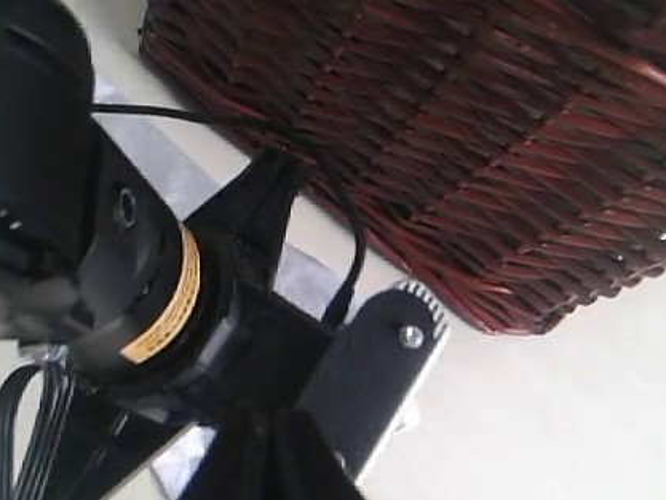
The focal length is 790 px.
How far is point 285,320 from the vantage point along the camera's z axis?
0.234 m

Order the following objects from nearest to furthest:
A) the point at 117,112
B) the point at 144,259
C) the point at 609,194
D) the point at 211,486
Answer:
the point at 211,486, the point at 144,259, the point at 609,194, the point at 117,112

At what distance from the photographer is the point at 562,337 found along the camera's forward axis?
18.94 inches

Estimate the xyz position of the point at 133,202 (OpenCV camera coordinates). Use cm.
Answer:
(-5.0, -1.2, 19.4)

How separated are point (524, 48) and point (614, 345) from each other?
0.257 meters

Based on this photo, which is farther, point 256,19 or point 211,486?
point 256,19

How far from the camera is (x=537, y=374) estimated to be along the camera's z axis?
0.466 metres

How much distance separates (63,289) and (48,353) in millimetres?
63

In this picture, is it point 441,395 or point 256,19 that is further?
point 441,395

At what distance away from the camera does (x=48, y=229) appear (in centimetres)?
15.8

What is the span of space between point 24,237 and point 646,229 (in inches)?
10.82

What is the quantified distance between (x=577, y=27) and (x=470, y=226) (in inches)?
5.59

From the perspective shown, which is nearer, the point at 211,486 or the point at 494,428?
the point at 211,486

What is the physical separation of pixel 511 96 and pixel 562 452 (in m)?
0.228

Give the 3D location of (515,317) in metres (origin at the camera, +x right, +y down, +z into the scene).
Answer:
(0.099, 0.037, 0.443)

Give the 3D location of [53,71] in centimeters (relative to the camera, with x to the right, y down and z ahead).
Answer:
(-5.9, -3.8, 16.3)

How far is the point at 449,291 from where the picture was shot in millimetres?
447

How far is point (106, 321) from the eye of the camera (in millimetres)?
197

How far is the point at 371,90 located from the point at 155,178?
13.6cm

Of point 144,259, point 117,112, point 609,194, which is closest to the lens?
point 144,259

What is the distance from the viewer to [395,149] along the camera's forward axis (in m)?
0.380

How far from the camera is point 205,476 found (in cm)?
9.4

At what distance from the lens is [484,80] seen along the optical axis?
1.035 ft
